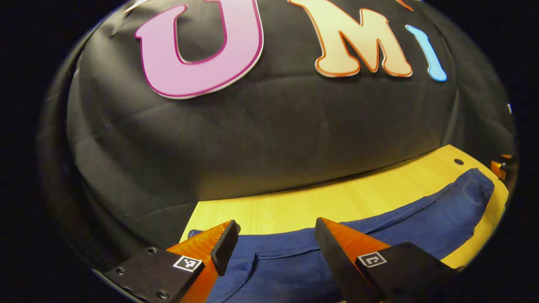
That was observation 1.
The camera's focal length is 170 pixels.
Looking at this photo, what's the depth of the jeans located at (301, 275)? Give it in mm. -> 204 millimetres.
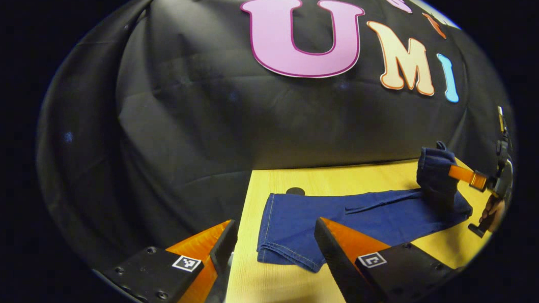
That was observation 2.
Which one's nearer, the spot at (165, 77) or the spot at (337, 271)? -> The spot at (337, 271).
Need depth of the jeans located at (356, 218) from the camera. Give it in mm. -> 358 millimetres.
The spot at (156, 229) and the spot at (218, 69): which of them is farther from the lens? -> The spot at (156, 229).
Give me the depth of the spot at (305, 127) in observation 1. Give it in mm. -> 354 millimetres.
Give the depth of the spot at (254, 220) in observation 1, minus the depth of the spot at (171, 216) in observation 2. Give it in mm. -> -196 millimetres.
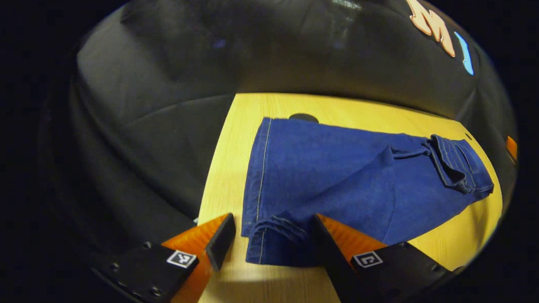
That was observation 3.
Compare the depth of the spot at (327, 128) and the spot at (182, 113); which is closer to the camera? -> The spot at (327, 128).
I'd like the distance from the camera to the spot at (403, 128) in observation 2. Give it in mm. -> 438 millimetres.
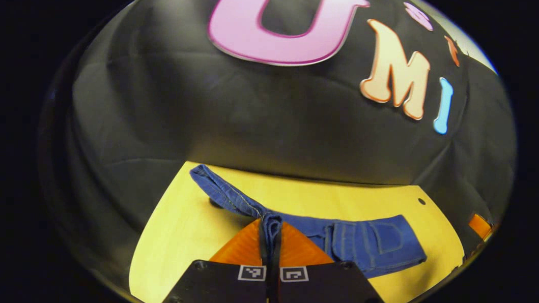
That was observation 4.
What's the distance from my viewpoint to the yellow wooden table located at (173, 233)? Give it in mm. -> 255 millimetres.
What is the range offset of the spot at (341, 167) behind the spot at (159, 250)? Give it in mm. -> 252 millimetres.
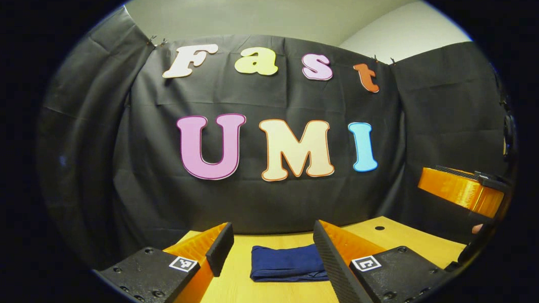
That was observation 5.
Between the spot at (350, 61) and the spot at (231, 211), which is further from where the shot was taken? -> The spot at (350, 61).
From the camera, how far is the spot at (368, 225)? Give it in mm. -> 640 millimetres.
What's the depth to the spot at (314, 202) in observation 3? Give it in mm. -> 172 millimetres.
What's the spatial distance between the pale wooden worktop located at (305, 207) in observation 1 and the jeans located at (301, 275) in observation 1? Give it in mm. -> 204 millimetres.
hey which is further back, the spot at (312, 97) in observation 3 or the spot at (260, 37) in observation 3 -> The spot at (312, 97) in observation 3.
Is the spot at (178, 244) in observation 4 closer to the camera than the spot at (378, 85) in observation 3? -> Yes.
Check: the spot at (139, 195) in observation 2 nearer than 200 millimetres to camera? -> No.
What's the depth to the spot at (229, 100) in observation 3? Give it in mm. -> 369 millimetres.
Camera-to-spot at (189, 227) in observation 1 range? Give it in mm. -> 368 millimetres.
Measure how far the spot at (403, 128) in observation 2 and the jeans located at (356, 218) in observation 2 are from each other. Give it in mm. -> 401 millimetres.
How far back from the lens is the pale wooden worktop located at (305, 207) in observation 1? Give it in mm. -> 385 millimetres.
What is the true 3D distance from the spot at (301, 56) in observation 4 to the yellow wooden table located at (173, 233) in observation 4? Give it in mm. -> 490 millimetres.
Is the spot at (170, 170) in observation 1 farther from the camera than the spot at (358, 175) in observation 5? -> No.
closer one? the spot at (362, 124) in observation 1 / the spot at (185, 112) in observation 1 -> The spot at (185, 112) in observation 1.
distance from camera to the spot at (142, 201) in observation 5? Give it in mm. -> 624 millimetres.
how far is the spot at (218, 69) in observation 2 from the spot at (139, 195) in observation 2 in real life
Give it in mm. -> 576 millimetres.
